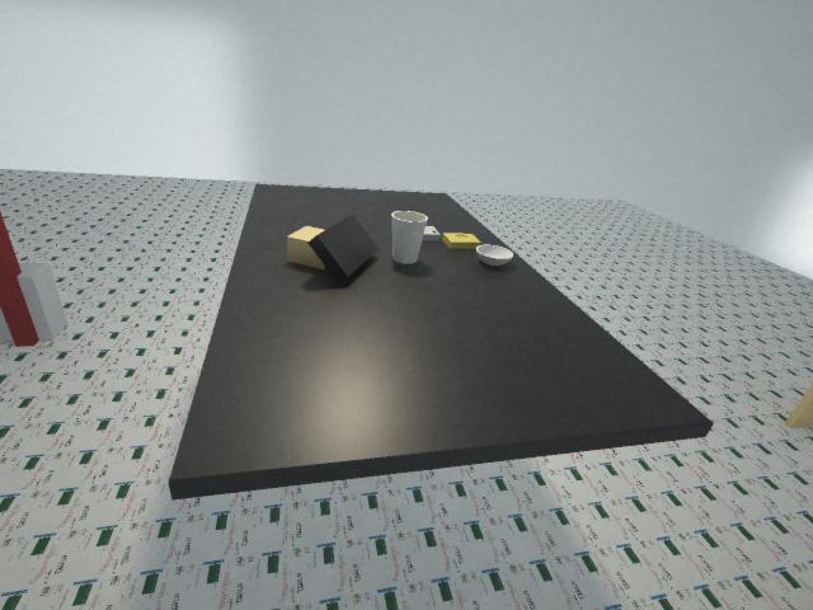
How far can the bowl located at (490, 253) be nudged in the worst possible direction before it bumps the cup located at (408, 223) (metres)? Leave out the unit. 0.139
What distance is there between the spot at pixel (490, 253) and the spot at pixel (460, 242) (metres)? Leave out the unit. 0.085
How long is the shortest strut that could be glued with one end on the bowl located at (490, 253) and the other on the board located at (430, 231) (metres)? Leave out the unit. 0.125
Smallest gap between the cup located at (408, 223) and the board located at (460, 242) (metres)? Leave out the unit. 0.123
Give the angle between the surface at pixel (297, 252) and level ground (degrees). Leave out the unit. 90
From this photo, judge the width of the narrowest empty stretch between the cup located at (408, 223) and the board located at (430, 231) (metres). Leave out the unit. 0.115
